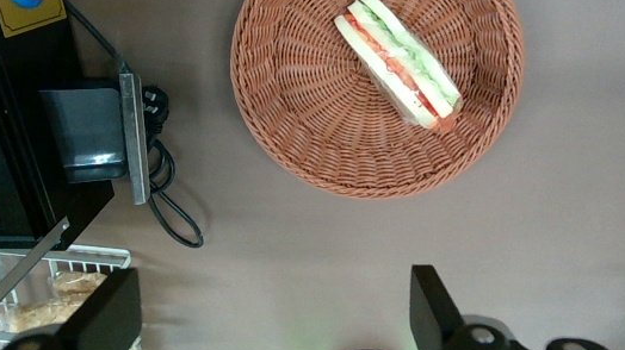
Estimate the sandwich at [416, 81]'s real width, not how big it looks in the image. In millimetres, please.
53 mm
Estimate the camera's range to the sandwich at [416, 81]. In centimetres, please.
Roughly 41.2 cm.
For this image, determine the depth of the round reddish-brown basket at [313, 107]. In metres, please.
0.529 m.
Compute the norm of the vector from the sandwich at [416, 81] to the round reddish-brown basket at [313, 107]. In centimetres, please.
Just about 15.4 cm.
